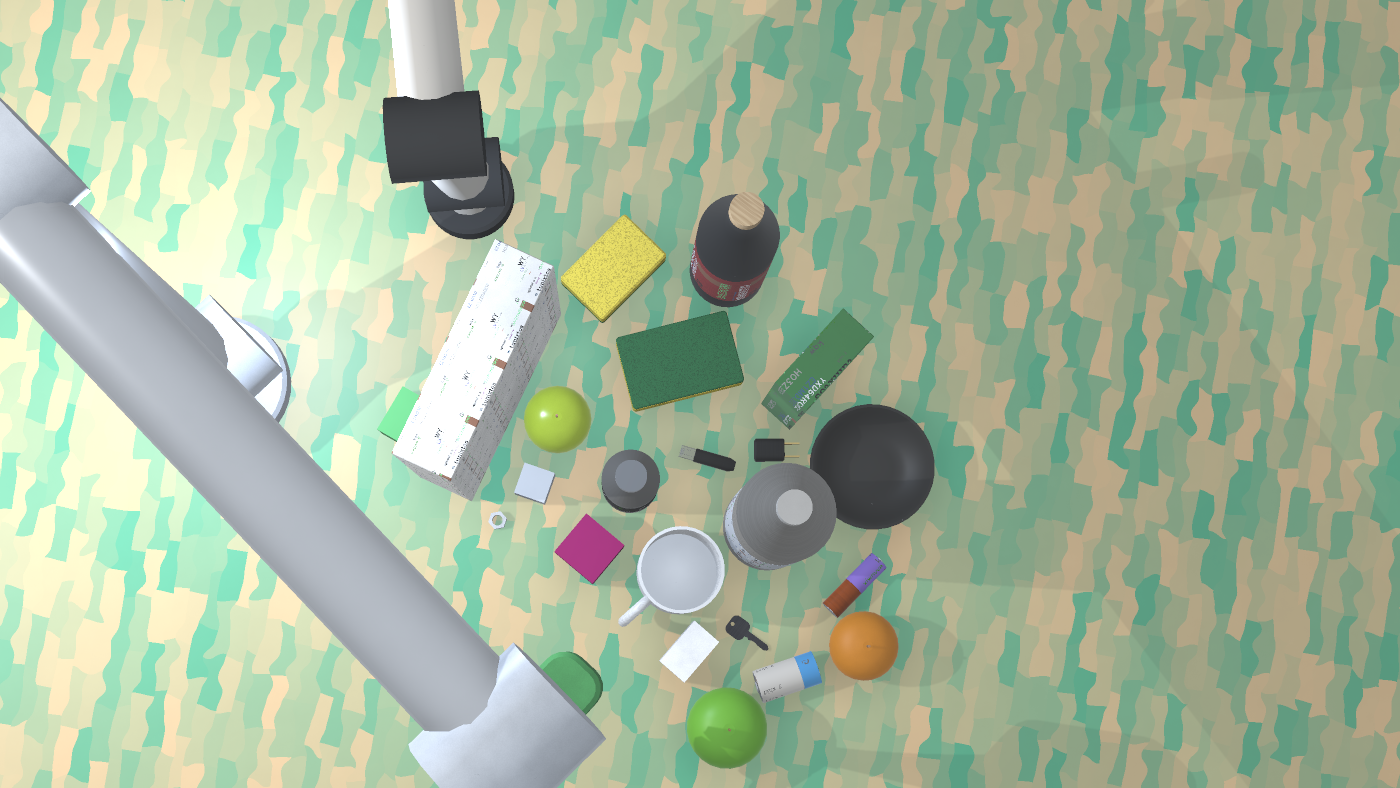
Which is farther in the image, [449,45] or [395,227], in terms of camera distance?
[395,227]

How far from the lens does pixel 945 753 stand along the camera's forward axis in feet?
6.64

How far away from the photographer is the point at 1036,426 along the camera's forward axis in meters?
2.07

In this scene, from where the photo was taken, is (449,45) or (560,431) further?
(560,431)

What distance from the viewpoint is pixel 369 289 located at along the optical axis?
2.05 metres

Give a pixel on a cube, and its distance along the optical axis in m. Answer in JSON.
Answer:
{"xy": [534, 483], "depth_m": 2.007}

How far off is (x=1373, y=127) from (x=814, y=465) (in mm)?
683

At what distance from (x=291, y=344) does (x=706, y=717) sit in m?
0.55

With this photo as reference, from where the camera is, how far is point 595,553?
1.99 metres

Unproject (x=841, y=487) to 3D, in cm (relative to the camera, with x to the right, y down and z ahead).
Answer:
(14.1, 9.3, 204.7)

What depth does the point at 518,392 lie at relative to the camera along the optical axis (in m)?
1.99

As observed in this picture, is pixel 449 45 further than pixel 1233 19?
No

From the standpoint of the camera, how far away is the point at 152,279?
1722 mm

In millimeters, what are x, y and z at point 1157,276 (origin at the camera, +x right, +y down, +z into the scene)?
(466, -120, 2090)

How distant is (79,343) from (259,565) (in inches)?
22.44

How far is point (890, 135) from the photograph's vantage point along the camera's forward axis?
209.5cm

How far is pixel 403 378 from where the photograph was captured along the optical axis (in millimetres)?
2044

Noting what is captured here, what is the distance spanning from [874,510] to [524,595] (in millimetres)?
356
